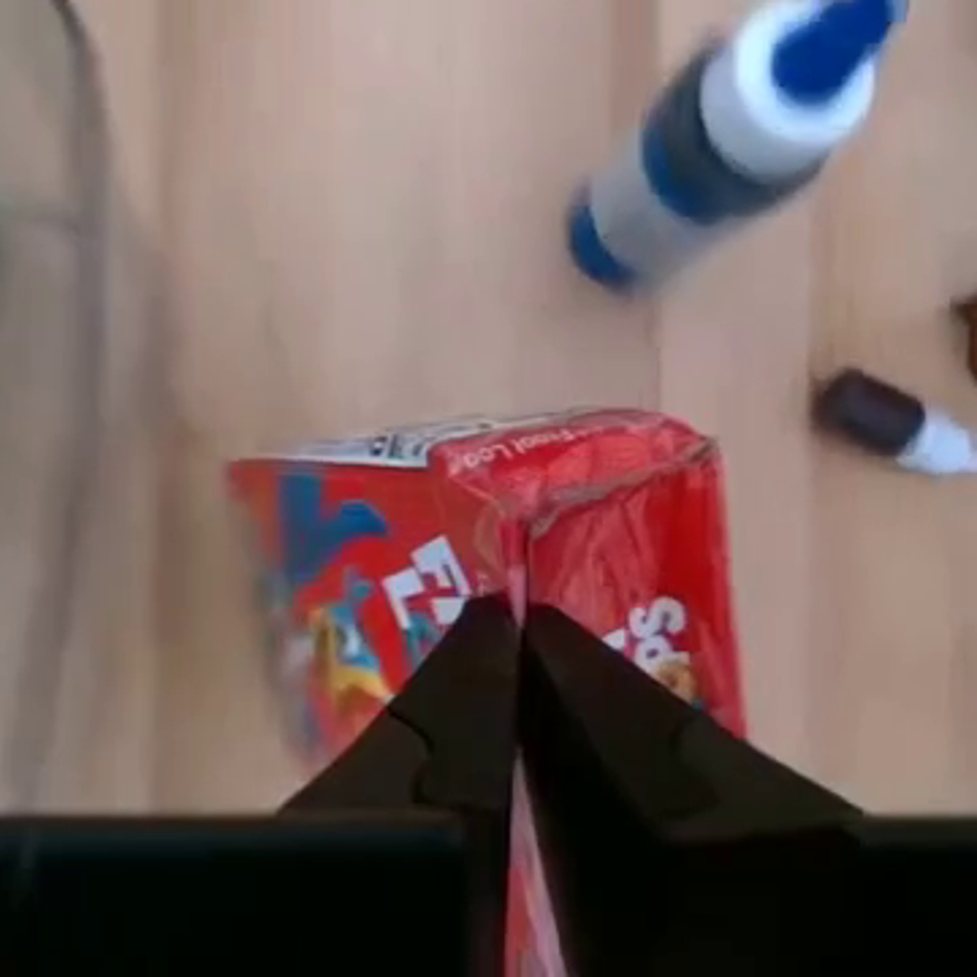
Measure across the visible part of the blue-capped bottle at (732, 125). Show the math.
True size ≈ 3.3 cm
Edges: (680, 73), (797, 191)
Size in the image = sqrt((797 - 680)^2 + (191 - 73)^2) = 166 px
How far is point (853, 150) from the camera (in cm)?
26.0
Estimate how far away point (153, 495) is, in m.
0.235
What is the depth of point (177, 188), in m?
0.237
